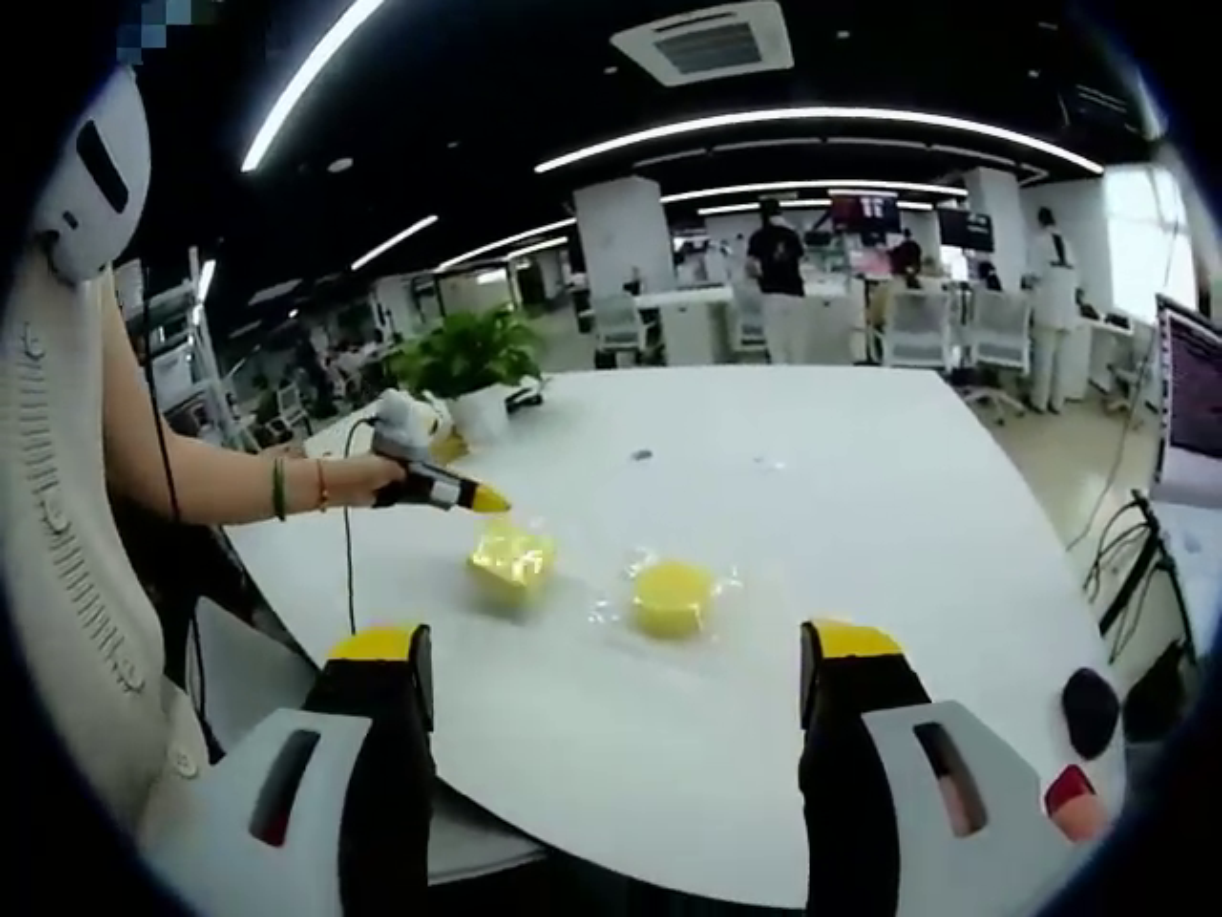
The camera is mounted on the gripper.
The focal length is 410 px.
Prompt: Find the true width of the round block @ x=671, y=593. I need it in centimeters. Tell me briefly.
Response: About 7.5 centimetres, judging by the image.

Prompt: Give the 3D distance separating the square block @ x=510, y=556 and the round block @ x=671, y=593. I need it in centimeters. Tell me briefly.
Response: I'd say 19.9 centimetres.

